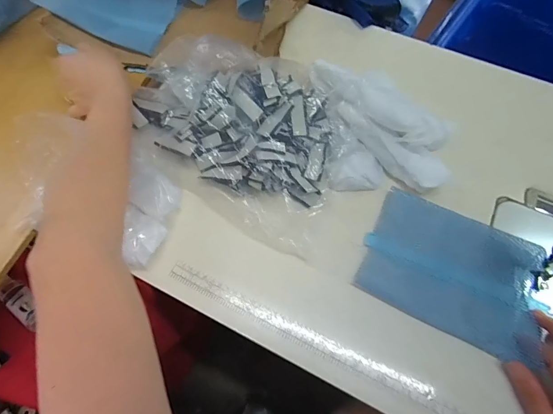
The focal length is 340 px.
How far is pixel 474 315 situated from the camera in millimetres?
395

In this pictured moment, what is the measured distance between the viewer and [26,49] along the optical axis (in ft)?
1.873

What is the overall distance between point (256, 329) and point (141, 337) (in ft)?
0.503

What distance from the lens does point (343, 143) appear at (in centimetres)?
43.6

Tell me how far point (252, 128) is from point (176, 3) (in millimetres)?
299

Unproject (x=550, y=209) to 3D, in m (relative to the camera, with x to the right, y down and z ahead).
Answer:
(0.346, 0.002, 0.450)

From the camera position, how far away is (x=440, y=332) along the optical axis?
388mm

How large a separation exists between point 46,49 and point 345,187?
1.855ft

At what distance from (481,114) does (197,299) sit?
499 millimetres

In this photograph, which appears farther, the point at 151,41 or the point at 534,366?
the point at 151,41

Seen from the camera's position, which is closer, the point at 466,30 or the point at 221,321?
the point at 221,321

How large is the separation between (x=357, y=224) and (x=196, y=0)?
0.451m

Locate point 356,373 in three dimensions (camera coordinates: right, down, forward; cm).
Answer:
(8.4, 17.7, 36.5)

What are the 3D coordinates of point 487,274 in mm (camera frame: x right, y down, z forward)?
(245, 79, 412)

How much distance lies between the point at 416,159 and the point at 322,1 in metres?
0.353

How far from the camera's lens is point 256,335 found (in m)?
0.379

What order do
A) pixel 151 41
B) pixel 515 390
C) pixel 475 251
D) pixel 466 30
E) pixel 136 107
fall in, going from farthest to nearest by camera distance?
pixel 466 30 → pixel 151 41 → pixel 136 107 → pixel 475 251 → pixel 515 390

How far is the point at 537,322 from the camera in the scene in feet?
1.260

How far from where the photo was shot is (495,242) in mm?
422

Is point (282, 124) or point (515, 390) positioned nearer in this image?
point (515, 390)

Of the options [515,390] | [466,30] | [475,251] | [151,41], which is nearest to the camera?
[515,390]

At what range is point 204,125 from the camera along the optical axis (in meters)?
0.445

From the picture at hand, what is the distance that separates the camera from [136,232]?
0.377 m
